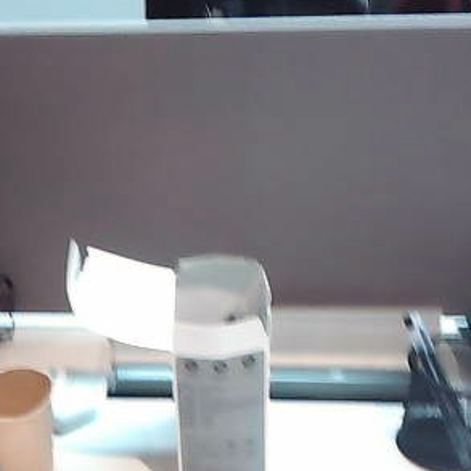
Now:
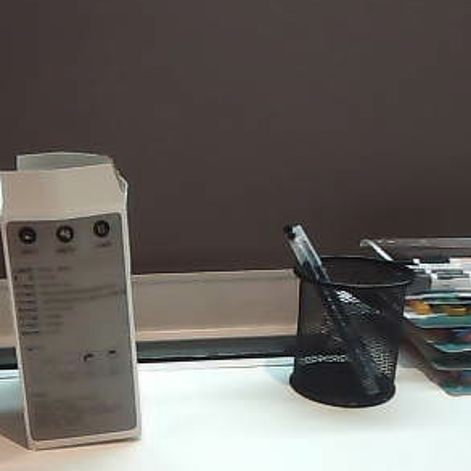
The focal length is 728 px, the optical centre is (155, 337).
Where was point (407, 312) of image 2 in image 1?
out of view
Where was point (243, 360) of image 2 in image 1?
[358, 403]
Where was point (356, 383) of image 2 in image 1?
[451, 452]
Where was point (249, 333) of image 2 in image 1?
[366, 366]
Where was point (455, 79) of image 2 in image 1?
out of view
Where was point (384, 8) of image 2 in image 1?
out of view
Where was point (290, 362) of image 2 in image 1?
[399, 411]
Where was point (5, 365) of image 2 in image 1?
[158, 394]
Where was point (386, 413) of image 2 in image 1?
out of view
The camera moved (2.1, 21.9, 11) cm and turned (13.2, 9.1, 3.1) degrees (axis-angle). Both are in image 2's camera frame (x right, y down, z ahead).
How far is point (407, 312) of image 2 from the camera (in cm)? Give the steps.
Same point in image 1: out of view, so can't triangulate
Estimated depth ≈ 63.4 cm
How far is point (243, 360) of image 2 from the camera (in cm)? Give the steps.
Same point in image 1: (358, 403)
Lens distortion: small
Without the rotation = (358, 403) rotated by (-13.2, -9.1, -3.1) degrees = (252, 566)
Shift in y = 566 - 360 = 206 px
Pixels from centre = 566 - 337 = 229 px
Depth = (focal length * move down - pixels from centre * move ahead) / shift = (728 * 21.9 - 229 * 11) / 206 = (15943.2 - 2519) / 206 = 13424.2 / 206 = 65.2 cm
